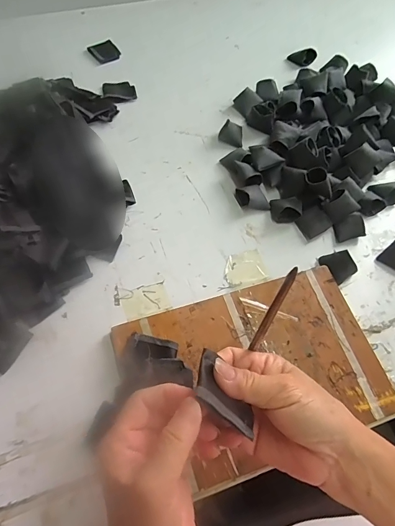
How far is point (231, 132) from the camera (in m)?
0.528
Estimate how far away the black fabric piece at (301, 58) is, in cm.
64.4
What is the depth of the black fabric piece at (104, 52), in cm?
64.1
